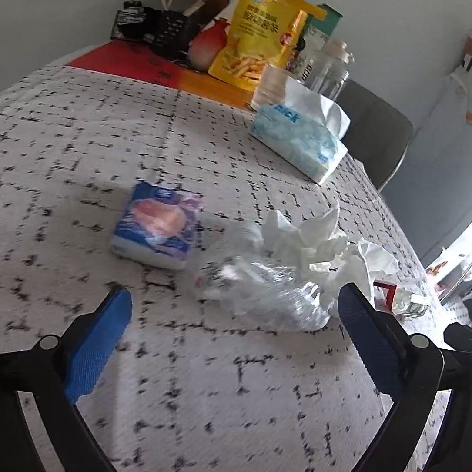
(1) Is the breadth of the small blue tissue packet at [157, 225] smaller than 4 centimetres?
Solution: no
(2) Of the small blue tissue packet at [157, 225] and the yellow bag at [268, 19], which sits deeper in the scene? Use a full sentence.
Solution: Of the small blue tissue packet at [157, 225] and the yellow bag at [268, 19], the one sitting further away is the yellow bag.
